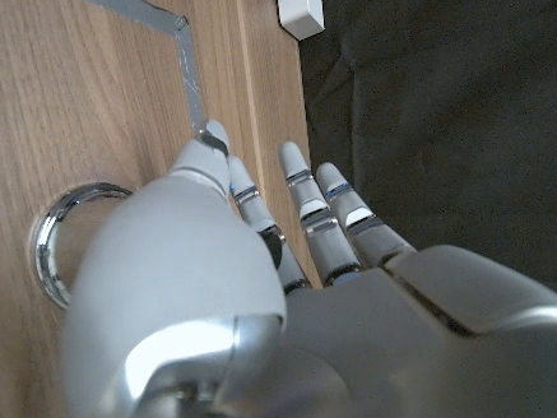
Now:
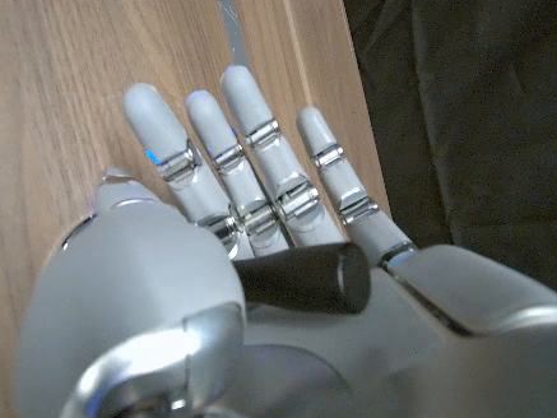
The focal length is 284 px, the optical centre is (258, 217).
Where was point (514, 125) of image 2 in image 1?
[416, 196]
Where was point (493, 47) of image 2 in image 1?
[409, 132]
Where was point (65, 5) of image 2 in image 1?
[37, 114]
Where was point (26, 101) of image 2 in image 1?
out of view
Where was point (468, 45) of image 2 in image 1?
[392, 124]
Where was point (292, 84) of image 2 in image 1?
[244, 145]
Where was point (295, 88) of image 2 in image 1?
[246, 148]
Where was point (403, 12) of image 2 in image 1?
[346, 80]
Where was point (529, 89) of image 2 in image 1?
[429, 172]
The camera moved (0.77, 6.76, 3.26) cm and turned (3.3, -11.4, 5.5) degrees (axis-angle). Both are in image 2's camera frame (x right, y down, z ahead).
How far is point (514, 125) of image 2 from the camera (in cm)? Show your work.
Same point in image 1: (416, 196)
Lens distortion: small, but non-square pixels can throw off triangulation
Depth by eye ≈ 33.4 cm
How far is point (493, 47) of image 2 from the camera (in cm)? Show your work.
Same point in image 1: (409, 132)
Lens distortion: small, but non-square pixels can throw off triangulation
Depth by eye ≈ 33.1 cm
